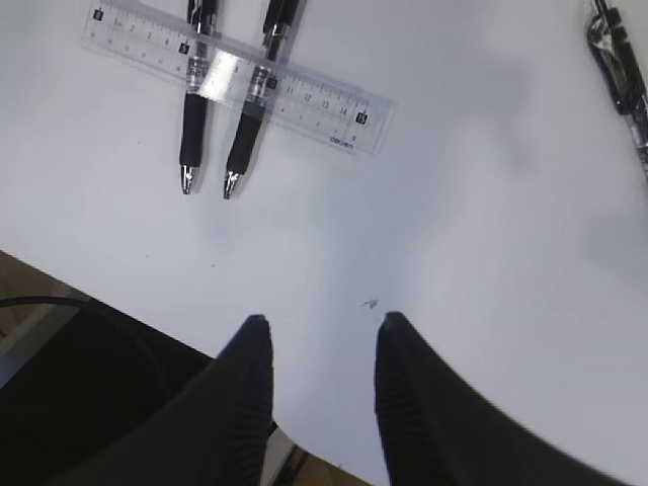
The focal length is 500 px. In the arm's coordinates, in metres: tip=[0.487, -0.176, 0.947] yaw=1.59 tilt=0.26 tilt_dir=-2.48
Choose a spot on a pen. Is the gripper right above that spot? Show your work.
Pen: pixel (279, 29)
Going straight down, the gripper lands at: (360, 207)
Offset right in the picture ~ -0.043 m
Offset up in the picture ~ 0.092 m
Picture right, in the arm's axes = (cos(yaw), sin(yaw)) = (cos(1.59), sin(1.59)) = (-0.019, 1.000)
Picture up, in the arm's axes = (-sin(yaw), cos(yaw)) = (-1.000, -0.019)
Move = offset right * picture right + offset up * picture up = -0.043 * (-0.019, 1.000) + 0.092 * (-1.000, -0.019) = (-0.091, -0.045) m
Target = tip + move = (0.487, -0.176) + (-0.091, -0.045) = (0.396, -0.221) m
Length of the move = sqrt((-0.091)**2 + (-0.045)**2) = 0.102 m
Lined up (within 0.02 m)? 0.102 >= 0.02, so no
